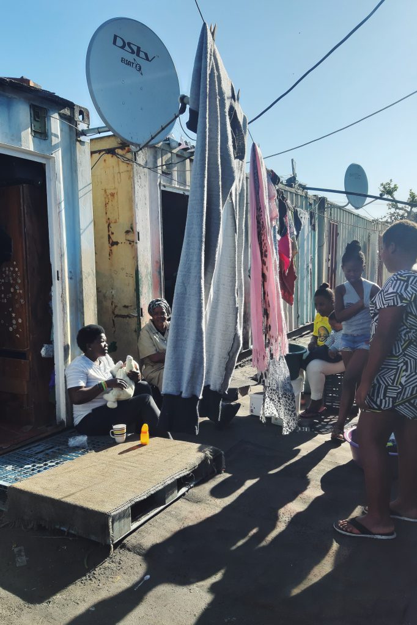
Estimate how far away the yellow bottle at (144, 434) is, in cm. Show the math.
Edges: (145, 423), (144, 445)
Physical size: about 17.4 cm
Size in pixels = sqrt((145 - 144)^2 + (445 - 423)^2) = 22 px
Focal length: about 460 px
Depth = focal length * physical size / size in pixels = 460 * 17.4 / 22 = 363.8 cm
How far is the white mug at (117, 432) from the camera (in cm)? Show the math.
Edges: (117, 424), (117, 443)
Physical size: about 15.7 cm
Size in pixels = 443 - 424 = 19 px
Depth = focal length * physical size / size in pixels = 460 * 15.7 / 19 = 380.1 cm
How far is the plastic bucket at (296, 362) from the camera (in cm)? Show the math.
Edges: (298, 344), (290, 380)
Physical size: about 38.5 cm
Size in pixels = sqrt((298 - 290)^2 + (380 - 344)^2) = 37 px
Depth = focal length * physical size / size in pixels = 460 * 38.5 / 37 = 478.6 cm
